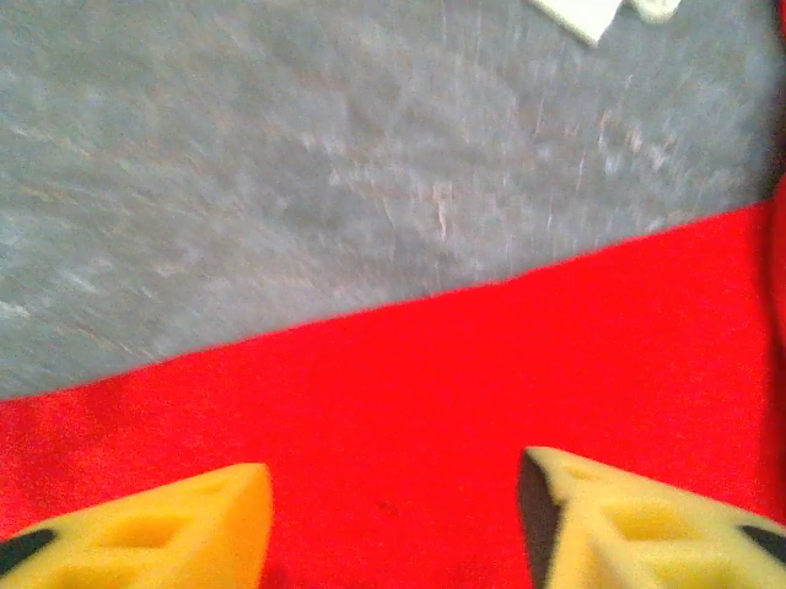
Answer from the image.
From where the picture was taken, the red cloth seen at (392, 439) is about 18 cm away.
